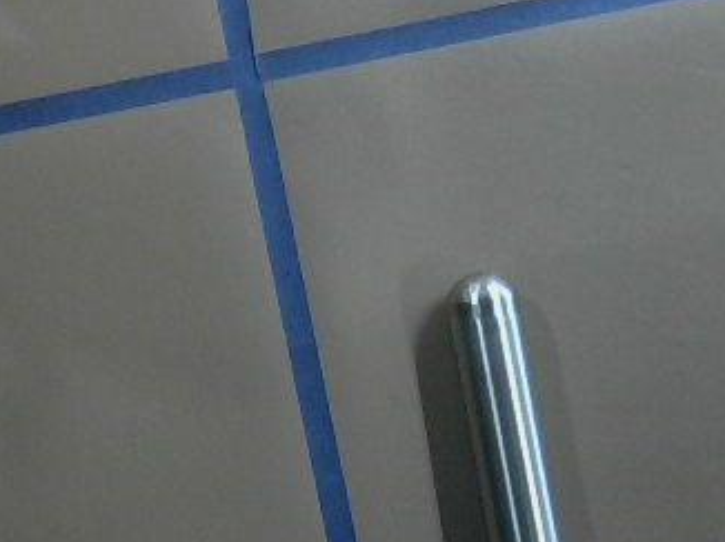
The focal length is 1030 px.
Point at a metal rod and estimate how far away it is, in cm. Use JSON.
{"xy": [485, 305], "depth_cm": 33.2}
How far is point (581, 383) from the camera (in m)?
0.351
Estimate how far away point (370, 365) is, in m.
0.348
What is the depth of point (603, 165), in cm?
35.2
